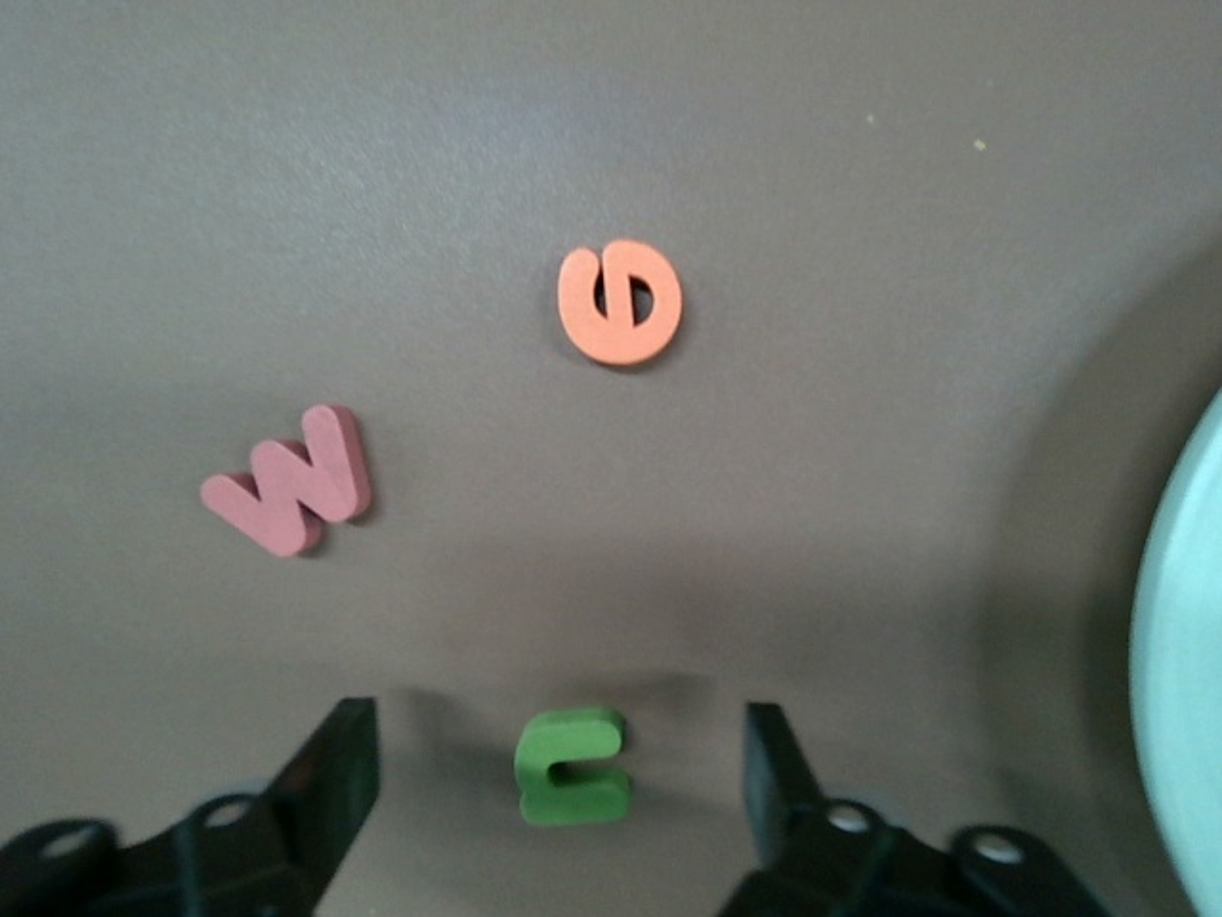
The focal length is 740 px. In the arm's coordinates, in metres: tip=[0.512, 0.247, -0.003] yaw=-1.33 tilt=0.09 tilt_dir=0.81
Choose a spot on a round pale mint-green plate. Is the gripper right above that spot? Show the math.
Round pale mint-green plate: pixel (1177, 616)
Spot straight below the gripper: (567, 730)
Gap right in the picture ≈ 0.115 m
Gap up in the picture ≈ 0.031 m
Picture right, in the arm's axes = (cos(yaw), sin(yaw)) = (cos(-1.33), sin(-1.33)) = (0.238, -0.971)
Picture up, in the arm's axes = (-sin(yaw), cos(yaw)) = (0.971, 0.238)
Move = gap right · picture right + gap up · picture up = 0.115 · (0.238, -0.971) + 0.031 · (0.971, 0.238) = (0.057, -0.104) m
Goal = tip + move = (0.512, 0.247) + (0.057, -0.104) = (0.569, 0.143) m
Length of the move = √(0.057² + (-0.104)²) = 0.119 m
Lined up (within 0.02 m)? 0.119 ≥ 0.02, so no
